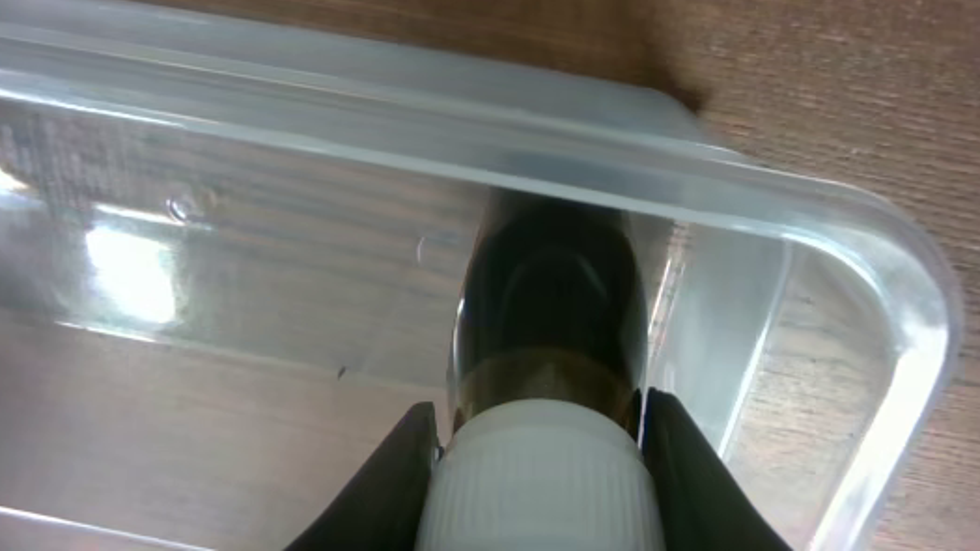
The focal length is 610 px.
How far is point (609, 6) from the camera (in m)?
0.153
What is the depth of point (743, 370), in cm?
19.1
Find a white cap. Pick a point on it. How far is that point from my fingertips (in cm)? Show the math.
Where the fingertips would meet: at (510, 435), depth ≈ 9.5 cm
White cap: at (540, 486), depth ≈ 6.8 cm
Ahead = object depth - fingertip depth = 6.8 - 9.5 = -2.7 cm
Right of the fingertips ≈ 0.3 cm
Down from the fingertips ≈ -0.4 cm
Straight-line distance = √(ahead² + right² + down²) = √((-2.7)² + 0.3² + (-0.4)²) = 2.7 cm
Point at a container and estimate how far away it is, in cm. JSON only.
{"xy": [211, 180], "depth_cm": 18.4}
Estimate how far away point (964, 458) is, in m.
0.196
